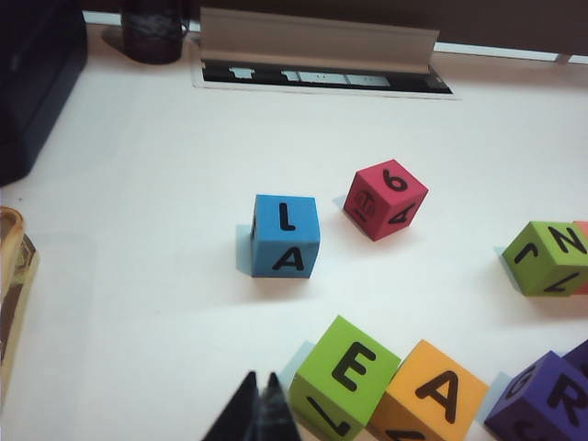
In this image, the depth of the blue block at pixel (286, 236) is roughly 32.2 centimetres.
Relative to the camera, the yellow-orange block at pixel (435, 398) sits at a depth of 25.3 centimetres.
Between the surface at (546, 414) and the red block at pixel (386, 199), the greater distance from the camera belongs to the red block at pixel (386, 199).
distance from the red block at pixel (386, 199) to the blue block at pixel (286, 236) is roughly 10.5 centimetres
The surface at (124, 282) lies at roughly 32.7 centimetres from the camera.
The vector from the yellow-orange block at pixel (435, 398) to the surface at (437, 26) has a length of 62.7 centimetres.
